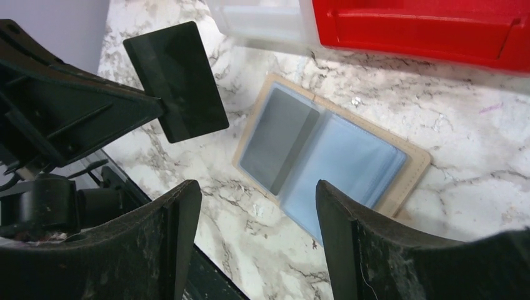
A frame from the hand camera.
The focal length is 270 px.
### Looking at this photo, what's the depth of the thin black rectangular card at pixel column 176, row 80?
20.2 cm

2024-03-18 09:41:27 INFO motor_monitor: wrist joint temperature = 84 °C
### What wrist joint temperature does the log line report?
84 °C

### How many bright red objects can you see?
There is one bright red object.

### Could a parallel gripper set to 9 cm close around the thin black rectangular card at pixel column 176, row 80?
Yep

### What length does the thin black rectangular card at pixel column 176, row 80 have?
8.3 cm

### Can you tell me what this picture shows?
A robot's wrist view looks down on a pale speckled surface with a flat tan-edged item that has grey and light blue panels, a bright red object at the top, and black robotic parts at the left and bottom.

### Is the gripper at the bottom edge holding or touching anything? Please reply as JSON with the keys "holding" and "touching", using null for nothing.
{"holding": null, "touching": null}

